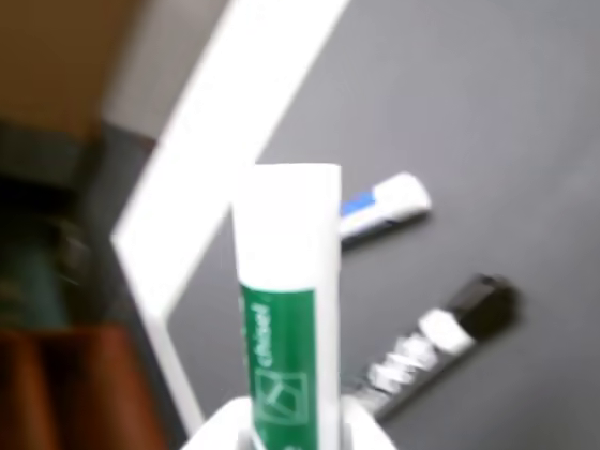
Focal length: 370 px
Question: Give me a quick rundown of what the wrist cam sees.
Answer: A green and white marker-like item labeled "chisel" is upright between the white gripper fingers. Behind it, a white item with a blue band and a black-ended marker lie on a grey surface with a white border. The left side is a blurry background with brown and reddish areas.

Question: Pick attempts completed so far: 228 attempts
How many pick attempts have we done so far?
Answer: We've done 228 pick attempts so far.

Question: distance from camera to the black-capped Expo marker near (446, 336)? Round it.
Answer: Estimated at 15 cm.

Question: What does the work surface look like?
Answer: It's a flat, plain grey surface with a white strip along its edge.

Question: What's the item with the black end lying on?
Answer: It's lying on the grey surface.

